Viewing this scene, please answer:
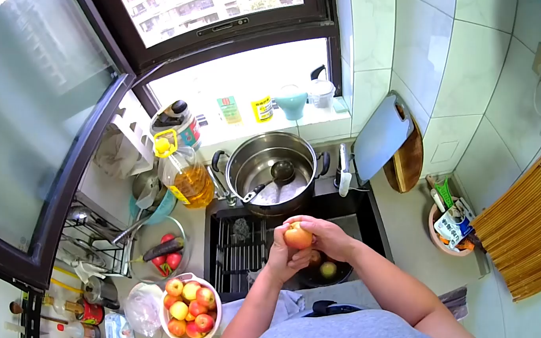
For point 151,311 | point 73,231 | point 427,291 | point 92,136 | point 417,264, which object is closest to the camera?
point 427,291

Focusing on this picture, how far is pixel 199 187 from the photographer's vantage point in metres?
0.936

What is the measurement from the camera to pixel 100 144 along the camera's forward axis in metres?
0.746

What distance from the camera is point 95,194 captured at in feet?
2.493

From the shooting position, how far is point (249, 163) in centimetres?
91.8

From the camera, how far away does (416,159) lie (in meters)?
0.660

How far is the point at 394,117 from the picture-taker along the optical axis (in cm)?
73.2

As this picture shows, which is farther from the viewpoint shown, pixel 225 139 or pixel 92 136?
pixel 225 139

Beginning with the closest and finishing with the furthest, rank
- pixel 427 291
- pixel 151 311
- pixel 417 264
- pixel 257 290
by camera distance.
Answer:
1. pixel 427 291
2. pixel 257 290
3. pixel 151 311
4. pixel 417 264

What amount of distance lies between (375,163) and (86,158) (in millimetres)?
887

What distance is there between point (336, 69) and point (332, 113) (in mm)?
176

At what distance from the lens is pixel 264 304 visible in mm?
437

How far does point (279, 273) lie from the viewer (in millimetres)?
470

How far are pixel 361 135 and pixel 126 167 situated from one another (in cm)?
91.7

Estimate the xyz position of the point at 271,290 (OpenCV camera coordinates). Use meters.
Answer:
(0.005, 0.248, 0.452)

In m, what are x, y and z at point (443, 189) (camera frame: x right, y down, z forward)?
(0.624, 0.058, 0.711)

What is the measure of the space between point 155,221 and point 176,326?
419mm

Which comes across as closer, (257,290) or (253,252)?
(257,290)

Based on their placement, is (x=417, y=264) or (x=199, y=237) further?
(x=199, y=237)

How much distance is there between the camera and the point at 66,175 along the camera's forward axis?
41.7 cm

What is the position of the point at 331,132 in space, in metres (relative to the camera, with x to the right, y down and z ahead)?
(0.249, -0.152, 0.965)

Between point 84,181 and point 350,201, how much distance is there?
109.2 cm

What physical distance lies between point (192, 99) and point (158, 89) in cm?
16.6
